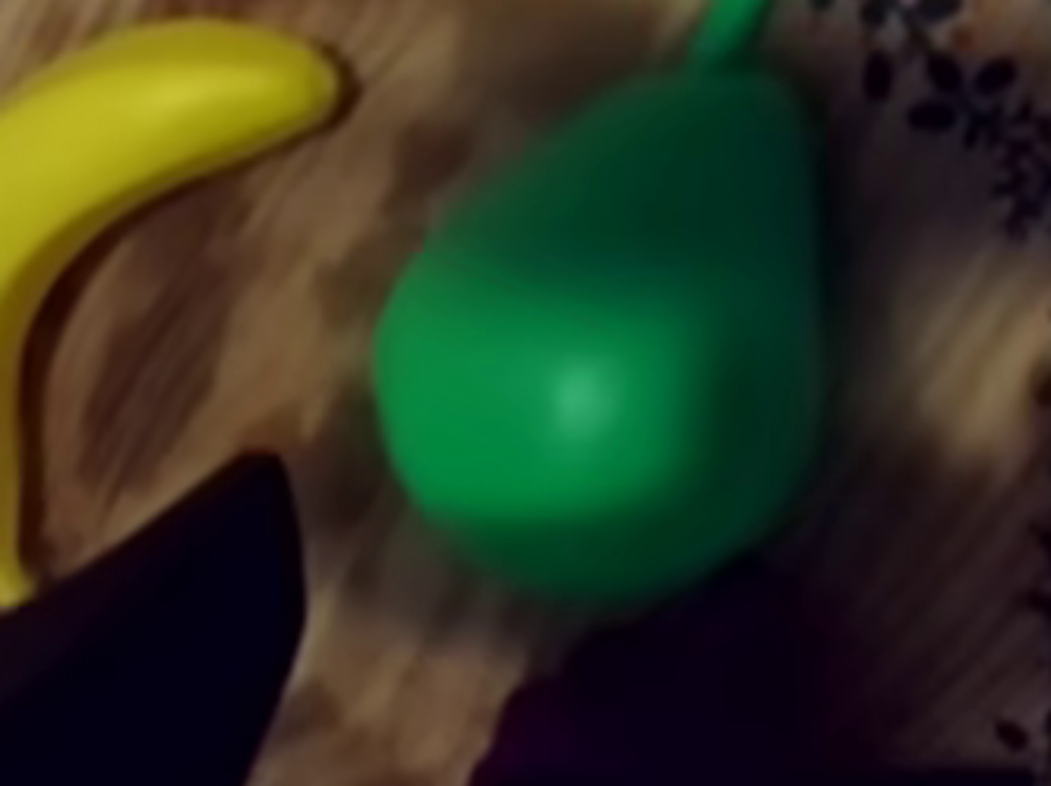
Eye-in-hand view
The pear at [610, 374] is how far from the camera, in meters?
It's 0.164 m away.
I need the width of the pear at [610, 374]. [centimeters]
Somewhere near 7.6 cm.
